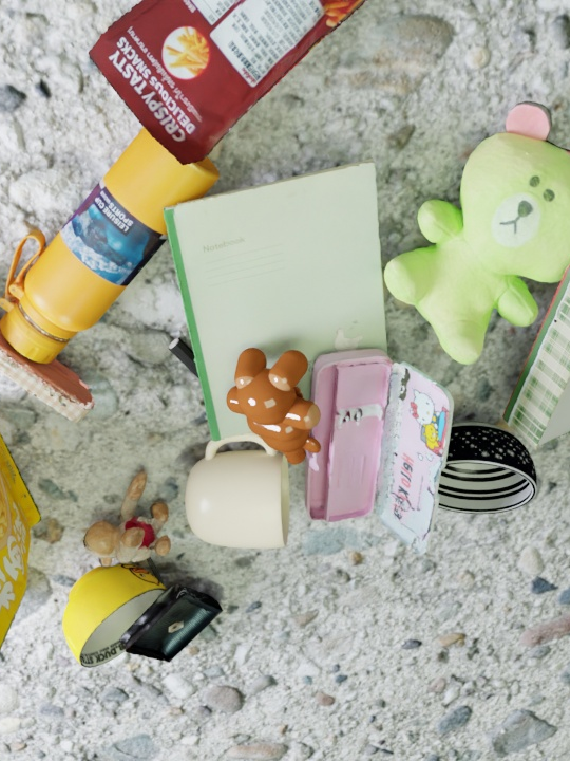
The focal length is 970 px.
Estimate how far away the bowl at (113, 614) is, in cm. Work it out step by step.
Edges: (145, 568), (80, 664)
Actual size ≈ 12.3 cm
Size in the image = √((145 - 80)² + (664 - 568)²) = 116 px
Distance from the camera = focal length · actual size / size in the image = 970 · 12.3 / 116 = 102.9 cm
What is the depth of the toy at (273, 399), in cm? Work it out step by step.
Edges: (291, 350), (291, 465)
Actual size ≈ 10.6 cm
Size in the image = 465 - 350 = 115 px
Distance from the camera = focal length · actual size / size in the image = 970 · 10.6 / 115 = 89.4 cm
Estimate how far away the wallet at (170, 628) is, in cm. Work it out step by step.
Edges: (202, 592), (141, 655)
Actual size ≈ 9.4 cm
Size in the image = √((202 - 141)² + (655 - 592)²) = 88 px
Distance from the camera = focal length · actual size / size in the image = 970 · 9.4 / 88 = 103.6 cm
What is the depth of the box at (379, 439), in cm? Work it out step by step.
Edges: (404, 362), (404, 542)
Actual size ≈ 17.3 cm
Size in the image = 542 - 362 = 180 px
Distance from the camera = focal length · actual size / size in the image = 970 · 17.3 / 180 = 93.2 cm
